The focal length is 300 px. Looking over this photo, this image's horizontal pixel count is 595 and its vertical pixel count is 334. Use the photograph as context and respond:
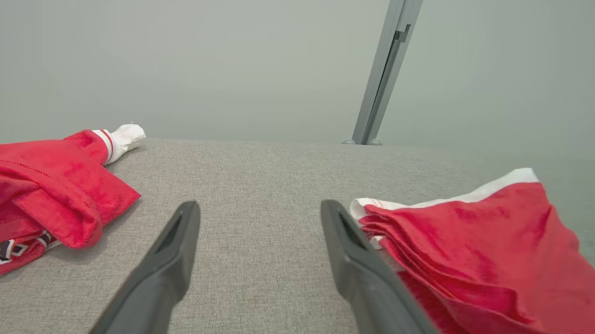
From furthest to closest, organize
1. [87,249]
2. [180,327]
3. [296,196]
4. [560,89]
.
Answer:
[560,89] > [296,196] > [87,249] > [180,327]

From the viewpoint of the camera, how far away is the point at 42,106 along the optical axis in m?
0.59

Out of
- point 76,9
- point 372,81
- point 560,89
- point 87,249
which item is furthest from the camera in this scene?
point 560,89

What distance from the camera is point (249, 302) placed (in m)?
0.20

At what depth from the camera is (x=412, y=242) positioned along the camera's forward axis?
7.59 inches

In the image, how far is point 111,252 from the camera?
0.21 metres

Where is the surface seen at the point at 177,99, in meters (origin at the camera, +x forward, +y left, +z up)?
(0.647, 0.260, 0.147)

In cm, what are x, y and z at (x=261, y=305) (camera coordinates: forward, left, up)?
(19.4, 2.4, -9.2)

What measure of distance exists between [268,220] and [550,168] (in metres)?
0.46

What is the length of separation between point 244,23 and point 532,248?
58.0 centimetres

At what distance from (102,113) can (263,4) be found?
408 millimetres

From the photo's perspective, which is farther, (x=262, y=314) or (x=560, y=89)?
(x=560, y=89)

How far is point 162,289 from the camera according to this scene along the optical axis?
0.225 ft

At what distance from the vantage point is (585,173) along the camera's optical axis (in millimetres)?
485

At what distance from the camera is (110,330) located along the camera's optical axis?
0.180ft

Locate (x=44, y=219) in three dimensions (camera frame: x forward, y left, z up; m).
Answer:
(0.184, 0.170, -0.035)

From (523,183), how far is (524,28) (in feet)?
2.17

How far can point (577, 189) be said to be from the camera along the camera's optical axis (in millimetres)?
422

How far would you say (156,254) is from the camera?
0.247ft

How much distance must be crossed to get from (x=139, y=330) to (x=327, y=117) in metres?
0.70

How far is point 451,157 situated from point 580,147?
75.2cm

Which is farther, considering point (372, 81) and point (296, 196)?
point (372, 81)

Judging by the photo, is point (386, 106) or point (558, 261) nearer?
point (558, 261)
